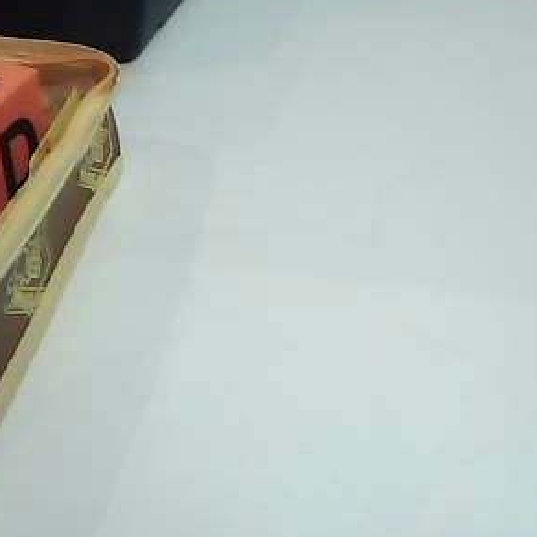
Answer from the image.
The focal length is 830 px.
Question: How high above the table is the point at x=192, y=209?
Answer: ~0.000 metres

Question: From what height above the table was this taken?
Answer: ~0.205 metres

